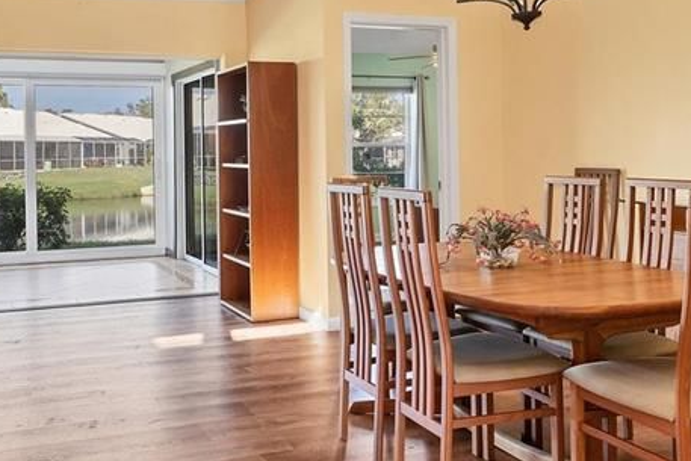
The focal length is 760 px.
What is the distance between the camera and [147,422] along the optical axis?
3.60 metres

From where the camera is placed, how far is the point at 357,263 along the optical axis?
327cm

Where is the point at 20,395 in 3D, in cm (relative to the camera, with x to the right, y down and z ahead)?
(-173, 86, 395)

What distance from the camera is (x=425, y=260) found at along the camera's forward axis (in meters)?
2.82

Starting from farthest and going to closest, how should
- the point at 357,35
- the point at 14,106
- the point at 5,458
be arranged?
the point at 14,106, the point at 357,35, the point at 5,458

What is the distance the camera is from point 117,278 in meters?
7.52

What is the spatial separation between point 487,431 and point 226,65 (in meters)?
4.19

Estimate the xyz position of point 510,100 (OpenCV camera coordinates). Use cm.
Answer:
(125, -102, 592)

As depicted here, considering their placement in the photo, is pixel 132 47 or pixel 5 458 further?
pixel 132 47

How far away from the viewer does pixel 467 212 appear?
5.81 metres

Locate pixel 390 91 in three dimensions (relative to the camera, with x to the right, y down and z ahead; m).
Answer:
(0.45, -1.47, 7.89)

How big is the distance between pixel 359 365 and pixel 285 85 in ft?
9.09

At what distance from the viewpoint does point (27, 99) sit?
27.9 ft

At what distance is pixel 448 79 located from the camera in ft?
19.0

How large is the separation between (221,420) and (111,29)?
371 cm

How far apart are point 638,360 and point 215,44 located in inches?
179

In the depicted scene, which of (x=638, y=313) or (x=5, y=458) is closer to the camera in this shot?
(x=638, y=313)

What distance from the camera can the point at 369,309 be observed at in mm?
3273

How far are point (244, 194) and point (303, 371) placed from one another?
222cm

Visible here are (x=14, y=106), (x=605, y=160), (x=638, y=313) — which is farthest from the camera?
(x=14, y=106)

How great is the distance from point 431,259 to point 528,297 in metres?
0.34

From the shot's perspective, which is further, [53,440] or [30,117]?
[30,117]

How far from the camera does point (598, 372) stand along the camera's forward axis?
106 inches
